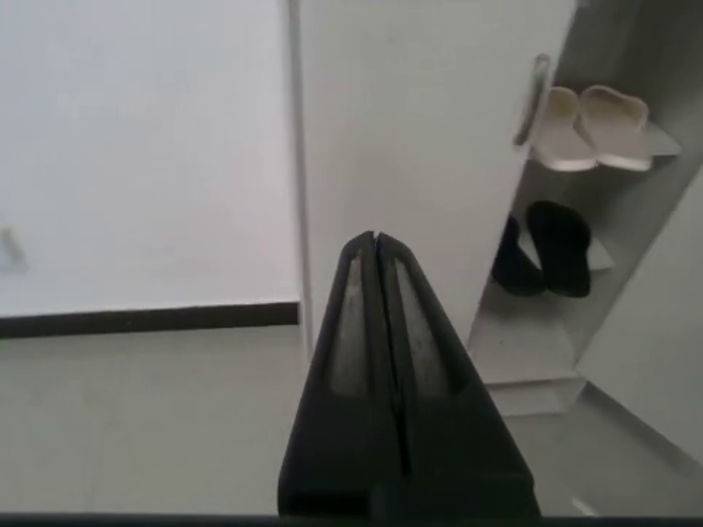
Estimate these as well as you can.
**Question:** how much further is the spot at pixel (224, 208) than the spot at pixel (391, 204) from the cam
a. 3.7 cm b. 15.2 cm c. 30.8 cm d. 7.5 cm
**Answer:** c

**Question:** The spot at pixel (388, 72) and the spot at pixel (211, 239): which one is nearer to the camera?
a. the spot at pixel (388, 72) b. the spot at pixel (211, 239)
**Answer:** a

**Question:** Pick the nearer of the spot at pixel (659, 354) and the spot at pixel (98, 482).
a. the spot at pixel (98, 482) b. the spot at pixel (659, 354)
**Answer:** b

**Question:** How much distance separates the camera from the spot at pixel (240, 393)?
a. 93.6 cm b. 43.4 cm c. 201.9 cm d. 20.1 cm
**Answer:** a

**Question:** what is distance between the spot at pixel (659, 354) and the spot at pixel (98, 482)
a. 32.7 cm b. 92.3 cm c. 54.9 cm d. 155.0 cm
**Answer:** b

